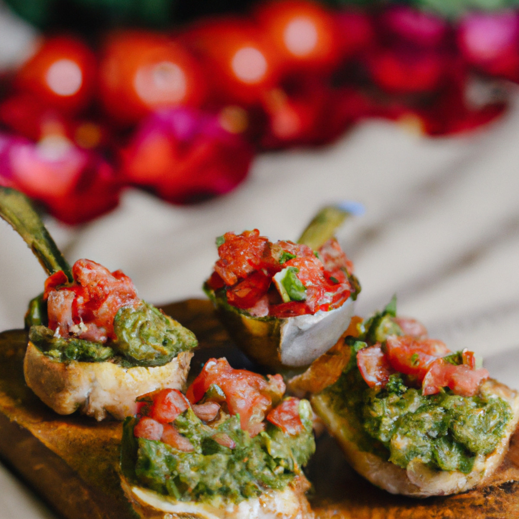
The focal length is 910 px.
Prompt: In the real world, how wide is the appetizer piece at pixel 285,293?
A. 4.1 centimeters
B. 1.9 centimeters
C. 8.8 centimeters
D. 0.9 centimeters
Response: A

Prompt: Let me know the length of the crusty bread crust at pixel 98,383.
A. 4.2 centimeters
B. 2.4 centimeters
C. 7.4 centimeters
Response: A

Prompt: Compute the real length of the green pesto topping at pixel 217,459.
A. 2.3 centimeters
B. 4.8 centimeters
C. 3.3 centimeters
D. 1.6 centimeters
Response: B

